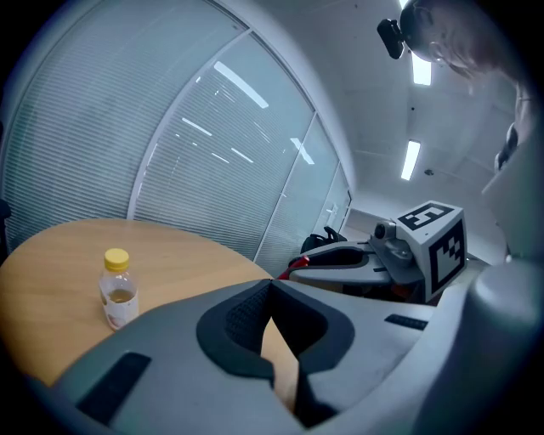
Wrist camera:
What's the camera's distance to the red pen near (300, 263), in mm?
139 mm
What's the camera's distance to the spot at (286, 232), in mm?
1577 mm
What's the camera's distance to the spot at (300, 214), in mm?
1674 mm
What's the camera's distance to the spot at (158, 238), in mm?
509 mm
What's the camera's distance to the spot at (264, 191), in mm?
1133 mm
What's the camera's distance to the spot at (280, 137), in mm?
1029 mm
